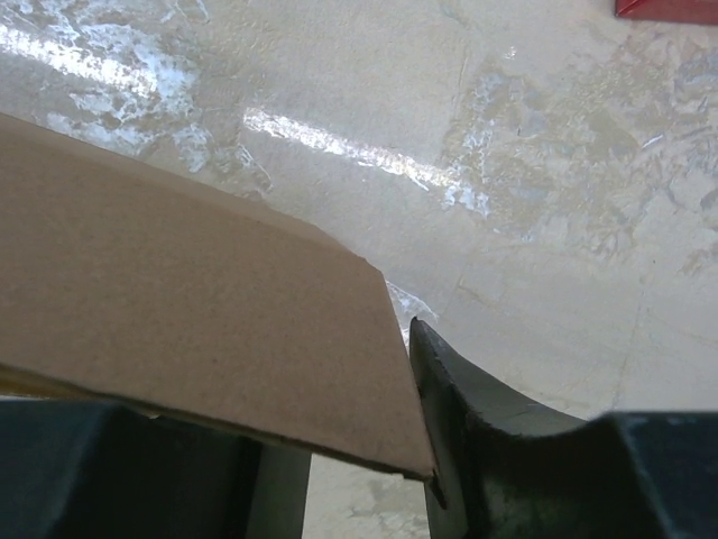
distance, fingertips to the plain brown cardboard paper box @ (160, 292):
71 mm
